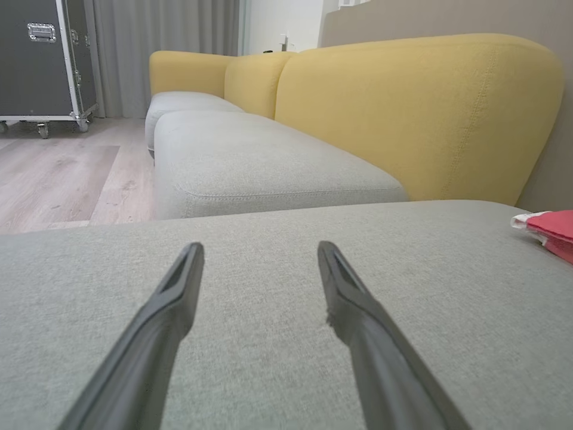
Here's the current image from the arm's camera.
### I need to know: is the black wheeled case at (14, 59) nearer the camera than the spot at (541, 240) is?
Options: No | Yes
No

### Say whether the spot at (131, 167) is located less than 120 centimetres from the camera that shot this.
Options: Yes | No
No

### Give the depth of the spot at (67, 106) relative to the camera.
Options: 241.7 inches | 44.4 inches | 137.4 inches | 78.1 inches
78.1 inches

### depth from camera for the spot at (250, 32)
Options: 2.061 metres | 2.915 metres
2.915 metres

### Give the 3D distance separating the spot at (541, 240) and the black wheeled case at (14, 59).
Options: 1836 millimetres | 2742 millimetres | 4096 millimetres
2742 millimetres

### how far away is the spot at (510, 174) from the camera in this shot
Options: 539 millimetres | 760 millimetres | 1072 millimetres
760 millimetres

